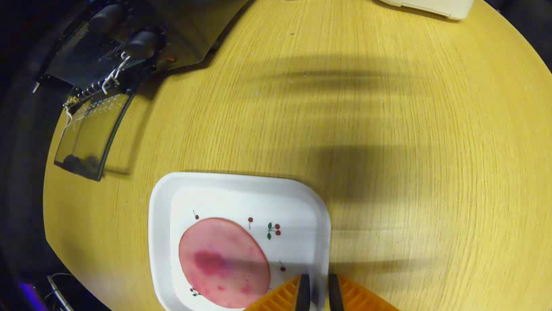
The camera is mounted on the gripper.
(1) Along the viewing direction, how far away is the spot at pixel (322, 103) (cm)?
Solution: Roughly 17.0 centimetres from the viewpoint.
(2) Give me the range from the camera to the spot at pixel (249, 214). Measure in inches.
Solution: 6.3 inches from the camera.
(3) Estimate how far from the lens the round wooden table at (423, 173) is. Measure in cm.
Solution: Maybe 12.8 centimetres.
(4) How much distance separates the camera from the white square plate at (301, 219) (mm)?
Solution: Its depth is about 148 millimetres.
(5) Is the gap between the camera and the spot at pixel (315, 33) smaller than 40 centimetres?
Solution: Yes
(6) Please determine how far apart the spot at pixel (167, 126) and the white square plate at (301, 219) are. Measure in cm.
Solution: My estimate is 18.4 centimetres.
